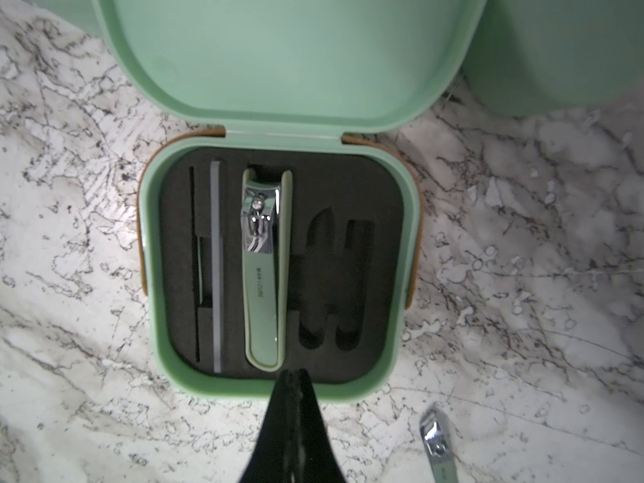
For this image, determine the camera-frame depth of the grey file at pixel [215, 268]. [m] I'd estimate 0.113 meters.
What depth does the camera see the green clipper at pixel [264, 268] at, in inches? Estimated at 4.5 inches.
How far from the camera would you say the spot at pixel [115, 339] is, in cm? The camera is 12.9 centimeters from the spot at pixel [115, 339].
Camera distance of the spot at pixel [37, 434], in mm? The spot at pixel [37, 434] sits about 138 millimeters away.
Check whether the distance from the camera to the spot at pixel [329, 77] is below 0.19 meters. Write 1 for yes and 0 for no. 1
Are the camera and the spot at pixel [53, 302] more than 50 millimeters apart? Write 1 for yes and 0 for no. 1
